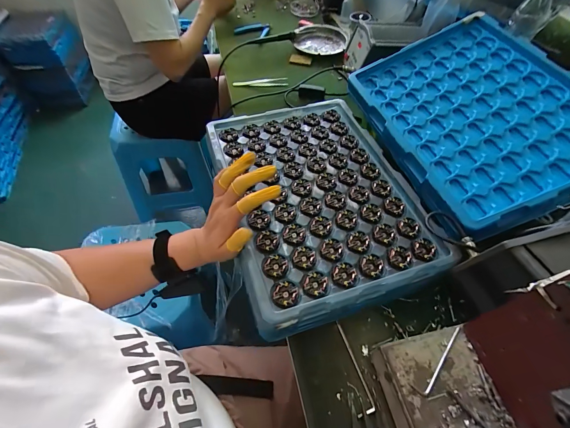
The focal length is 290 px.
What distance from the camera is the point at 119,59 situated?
2.622ft

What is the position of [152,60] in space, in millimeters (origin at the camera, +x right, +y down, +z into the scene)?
(-361, -418, 793)

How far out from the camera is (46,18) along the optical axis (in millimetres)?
1801

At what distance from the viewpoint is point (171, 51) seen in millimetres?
766

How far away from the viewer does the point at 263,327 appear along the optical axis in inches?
12.94

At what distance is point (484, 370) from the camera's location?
0.30m

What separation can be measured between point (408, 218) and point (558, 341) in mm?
210

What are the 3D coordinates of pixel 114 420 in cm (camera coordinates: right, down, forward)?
(-12.2, 14.7, 20.7)

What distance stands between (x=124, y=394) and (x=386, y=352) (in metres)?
0.25

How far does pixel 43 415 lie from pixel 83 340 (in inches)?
2.36

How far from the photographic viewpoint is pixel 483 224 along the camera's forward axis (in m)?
0.37

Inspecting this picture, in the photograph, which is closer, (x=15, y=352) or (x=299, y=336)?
(x=15, y=352)

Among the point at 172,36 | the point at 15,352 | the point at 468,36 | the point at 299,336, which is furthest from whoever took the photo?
the point at 172,36

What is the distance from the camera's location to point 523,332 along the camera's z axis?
0.27m

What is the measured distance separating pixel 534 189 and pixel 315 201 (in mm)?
292

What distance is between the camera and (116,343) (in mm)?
260

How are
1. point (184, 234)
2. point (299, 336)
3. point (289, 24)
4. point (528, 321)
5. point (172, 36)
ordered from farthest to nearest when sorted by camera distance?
point (289, 24), point (172, 36), point (184, 234), point (299, 336), point (528, 321)

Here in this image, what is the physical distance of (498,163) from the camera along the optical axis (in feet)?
1.37

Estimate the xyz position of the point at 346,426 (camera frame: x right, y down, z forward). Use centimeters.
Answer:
(6.5, 22.7, 31.1)

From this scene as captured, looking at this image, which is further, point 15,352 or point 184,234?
point 184,234

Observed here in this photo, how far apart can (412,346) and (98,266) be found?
1.339ft

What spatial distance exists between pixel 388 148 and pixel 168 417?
1.528 ft
